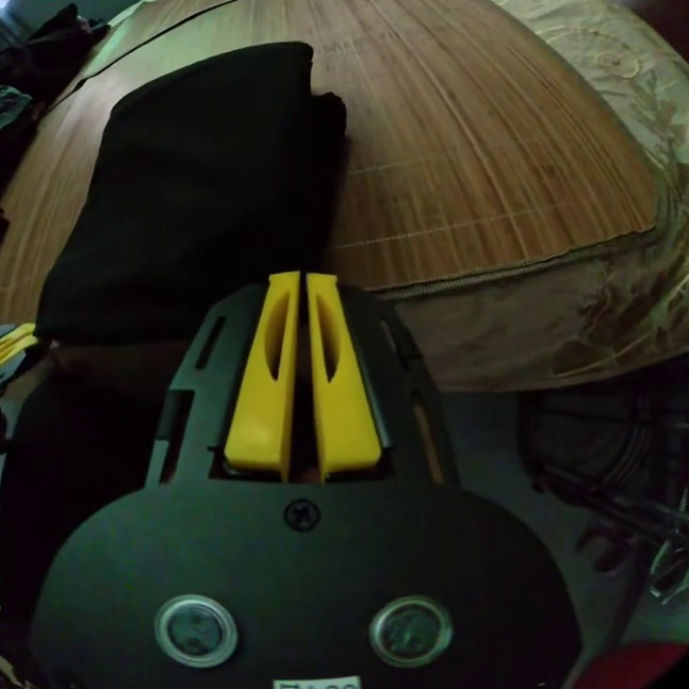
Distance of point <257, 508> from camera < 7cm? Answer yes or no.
yes
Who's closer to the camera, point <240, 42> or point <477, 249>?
Should be point <477, 249>.
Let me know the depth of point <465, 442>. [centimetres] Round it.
Maybe 70cm.
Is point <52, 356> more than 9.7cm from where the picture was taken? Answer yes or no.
yes
